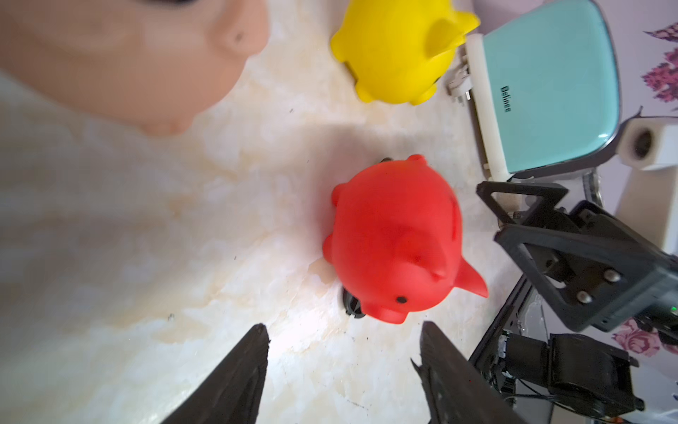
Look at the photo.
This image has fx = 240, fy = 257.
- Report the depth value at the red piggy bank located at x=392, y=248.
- 14.9 centimeters
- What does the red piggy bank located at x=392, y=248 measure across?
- 9.5 centimeters
